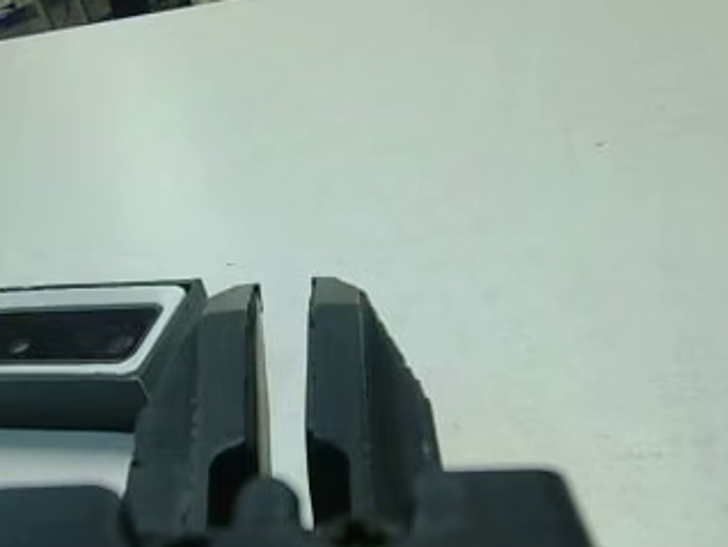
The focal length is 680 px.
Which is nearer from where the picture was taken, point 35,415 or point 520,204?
point 35,415

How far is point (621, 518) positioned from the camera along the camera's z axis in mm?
145

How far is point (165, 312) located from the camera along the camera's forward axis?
7.75 inches

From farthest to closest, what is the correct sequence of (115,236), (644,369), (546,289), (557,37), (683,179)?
1. (557,37)
2. (115,236)
3. (683,179)
4. (546,289)
5. (644,369)

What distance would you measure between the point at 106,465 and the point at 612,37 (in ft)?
1.119

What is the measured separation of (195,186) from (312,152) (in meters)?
0.060

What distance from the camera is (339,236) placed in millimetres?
263

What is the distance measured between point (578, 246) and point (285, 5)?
461mm

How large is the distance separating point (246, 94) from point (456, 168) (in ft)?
0.622

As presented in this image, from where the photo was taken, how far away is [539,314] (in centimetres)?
20.6

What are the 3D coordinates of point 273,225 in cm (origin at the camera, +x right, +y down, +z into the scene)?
(-3.8, -2.0, 28.1)

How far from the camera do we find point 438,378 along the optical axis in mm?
189

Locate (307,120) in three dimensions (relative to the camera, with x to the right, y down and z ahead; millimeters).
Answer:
(-31, -83, 374)

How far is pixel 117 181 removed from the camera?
0.352m

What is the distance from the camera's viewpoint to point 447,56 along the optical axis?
416 millimetres

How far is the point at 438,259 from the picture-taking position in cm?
23.8

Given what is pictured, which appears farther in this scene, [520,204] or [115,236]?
[115,236]

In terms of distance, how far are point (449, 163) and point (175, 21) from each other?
0.452 meters

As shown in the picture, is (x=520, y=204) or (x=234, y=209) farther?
(x=234, y=209)

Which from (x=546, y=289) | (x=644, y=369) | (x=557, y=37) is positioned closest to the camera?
(x=644, y=369)

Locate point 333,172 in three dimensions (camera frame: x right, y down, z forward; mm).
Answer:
(-14, -45, 312)

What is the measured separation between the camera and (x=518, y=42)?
1.351 ft

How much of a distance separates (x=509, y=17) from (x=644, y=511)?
0.375 meters
